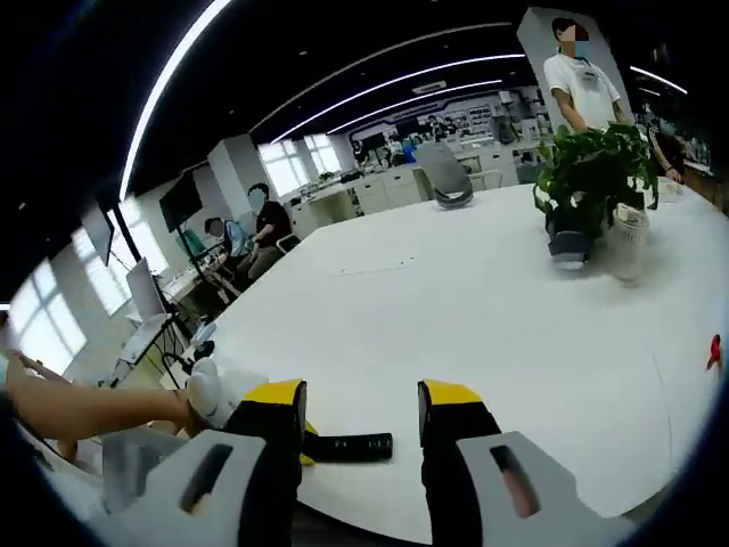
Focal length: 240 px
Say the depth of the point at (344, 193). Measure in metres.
Somewhere near 3.353 m.

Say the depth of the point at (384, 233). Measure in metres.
Somewhere near 0.915 m.

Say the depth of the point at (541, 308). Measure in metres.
Somewhere near 0.322 m.

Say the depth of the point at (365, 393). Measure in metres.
Somewhere near 0.331 m.

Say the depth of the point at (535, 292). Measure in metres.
Somewhere near 0.357 m.

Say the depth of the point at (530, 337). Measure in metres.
Somewhere near 0.290 m.

